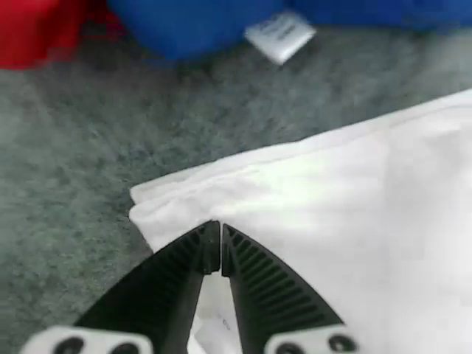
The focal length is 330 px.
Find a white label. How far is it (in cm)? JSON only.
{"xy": [280, 37], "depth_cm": 10.2}
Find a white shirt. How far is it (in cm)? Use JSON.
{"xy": [354, 222], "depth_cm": 14.2}
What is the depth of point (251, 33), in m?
0.10
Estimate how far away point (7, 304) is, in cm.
15.0
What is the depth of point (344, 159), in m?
0.13
